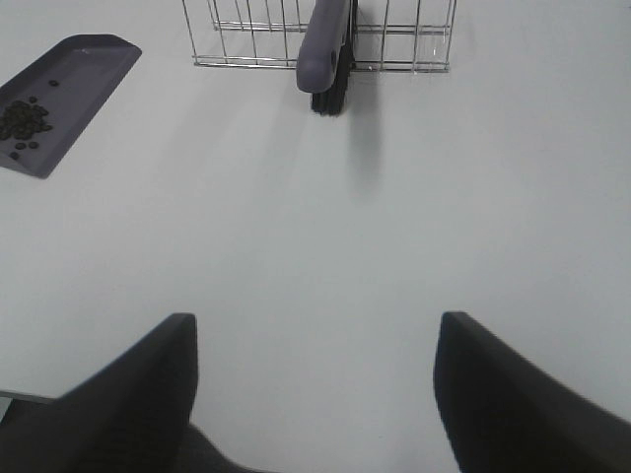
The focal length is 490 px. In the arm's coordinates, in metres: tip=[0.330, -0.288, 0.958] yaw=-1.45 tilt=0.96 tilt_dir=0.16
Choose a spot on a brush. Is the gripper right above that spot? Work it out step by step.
Brush: pixel (327, 44)
Spot straight below the gripper: below the picture
Offset right in the picture ≈ 0.006 m
Offset up in the picture ≈ 0.276 m
Picture right, in the arm's axes = (cos(yaw), sin(yaw)) = (cos(-1.45), sin(-1.45)) = (0.121, -0.993)
Picture up, in the arm's axes = (-sin(yaw), cos(yaw)) = (0.993, 0.121)
Move = offset right * picture right + offset up * picture up = 0.006 * (0.121, -0.993) + 0.276 * (0.993, 0.121) = (0.275, 0.027) m
Target = tip + move = (0.330, -0.288) + (0.275, 0.027) = (0.605, -0.261) m
Length of the move = sqrt(0.275^2 + 0.027^2) = 0.276 m
Lined up (within 0.02 m)? 0.276 >= 0.02, so no
